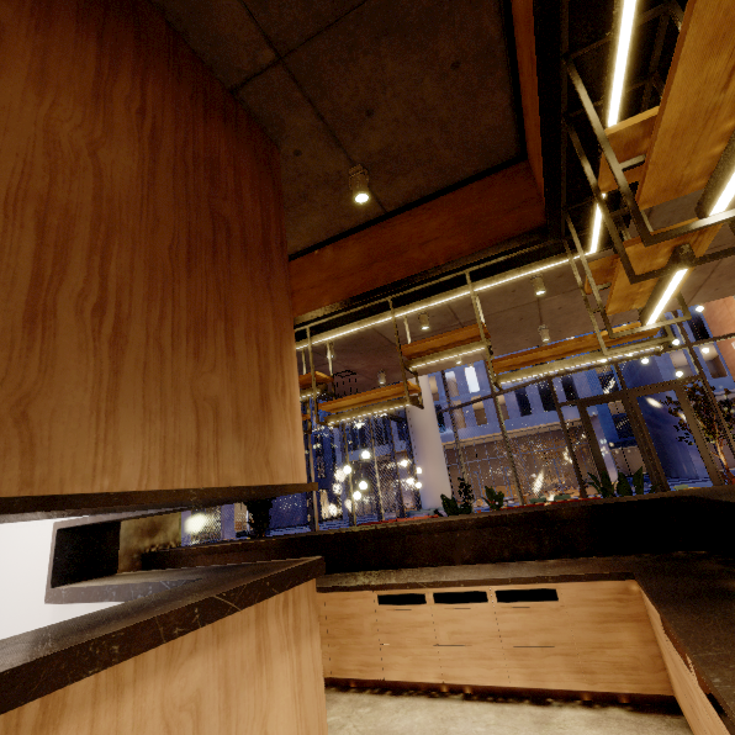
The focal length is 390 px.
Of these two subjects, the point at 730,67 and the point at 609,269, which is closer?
the point at 730,67

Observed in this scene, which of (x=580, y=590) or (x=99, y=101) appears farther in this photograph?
(x=580, y=590)

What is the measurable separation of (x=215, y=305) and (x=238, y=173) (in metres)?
1.20

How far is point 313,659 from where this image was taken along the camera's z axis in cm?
227

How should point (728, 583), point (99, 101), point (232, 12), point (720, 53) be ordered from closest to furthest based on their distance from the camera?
1. point (720, 53)
2. point (99, 101)
3. point (728, 583)
4. point (232, 12)

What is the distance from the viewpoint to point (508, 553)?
3647 mm

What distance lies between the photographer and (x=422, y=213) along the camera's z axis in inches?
175

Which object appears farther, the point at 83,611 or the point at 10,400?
the point at 83,611

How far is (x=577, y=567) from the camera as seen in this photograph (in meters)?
3.07

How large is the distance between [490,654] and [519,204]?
156 inches

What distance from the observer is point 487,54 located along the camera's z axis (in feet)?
9.96

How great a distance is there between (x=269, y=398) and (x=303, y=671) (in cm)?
151

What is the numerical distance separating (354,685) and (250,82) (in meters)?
5.02

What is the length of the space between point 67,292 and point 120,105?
3.81 ft

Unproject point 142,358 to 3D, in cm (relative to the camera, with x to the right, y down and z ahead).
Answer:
(-100, -4, 174)

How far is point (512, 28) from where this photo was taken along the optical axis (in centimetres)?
284

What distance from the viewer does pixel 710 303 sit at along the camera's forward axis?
1472cm

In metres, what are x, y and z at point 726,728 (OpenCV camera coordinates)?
(1.20, 1.20, 1.36)

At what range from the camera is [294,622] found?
7.21 ft

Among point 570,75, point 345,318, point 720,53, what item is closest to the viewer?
point 720,53

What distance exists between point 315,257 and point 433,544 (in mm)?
3566

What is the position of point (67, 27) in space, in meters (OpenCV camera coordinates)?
(-1.42, -1.60, 1.80)

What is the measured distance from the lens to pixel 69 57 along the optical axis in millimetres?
1771
